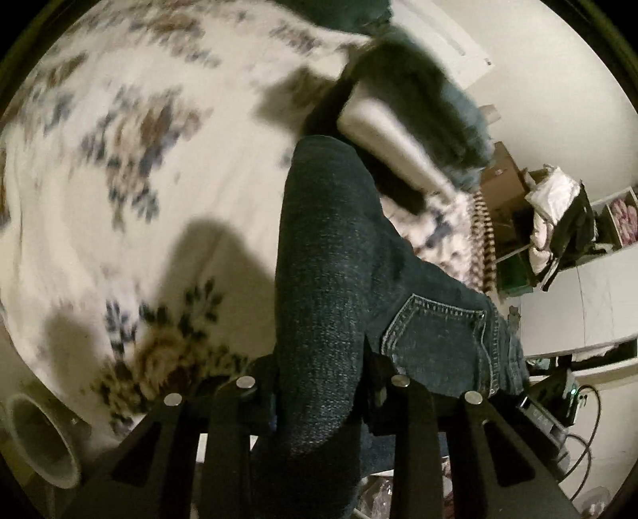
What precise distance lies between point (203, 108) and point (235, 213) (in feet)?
0.636

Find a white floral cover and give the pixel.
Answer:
(119,168)

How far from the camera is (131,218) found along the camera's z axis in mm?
212

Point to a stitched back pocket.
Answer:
(438,327)

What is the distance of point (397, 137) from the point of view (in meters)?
0.305

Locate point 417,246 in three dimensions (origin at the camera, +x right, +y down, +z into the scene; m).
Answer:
(0.180, -0.041, 0.425)

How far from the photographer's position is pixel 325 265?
9.7 cm

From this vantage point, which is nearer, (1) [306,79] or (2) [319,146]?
(2) [319,146]

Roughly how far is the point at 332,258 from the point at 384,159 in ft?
1.062

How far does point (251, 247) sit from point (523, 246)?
1.881 m

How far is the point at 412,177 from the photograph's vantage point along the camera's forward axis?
37.2 cm

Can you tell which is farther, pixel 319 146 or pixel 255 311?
pixel 255 311

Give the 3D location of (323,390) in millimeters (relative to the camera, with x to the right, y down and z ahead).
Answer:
(1, 44, 80)

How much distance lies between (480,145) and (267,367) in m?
0.408

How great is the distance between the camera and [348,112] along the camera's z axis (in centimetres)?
28.5

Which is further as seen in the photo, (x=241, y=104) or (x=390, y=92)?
(x=241, y=104)

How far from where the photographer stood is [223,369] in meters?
0.235

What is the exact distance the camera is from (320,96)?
41.8 centimetres

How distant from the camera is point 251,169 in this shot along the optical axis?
30.0 cm
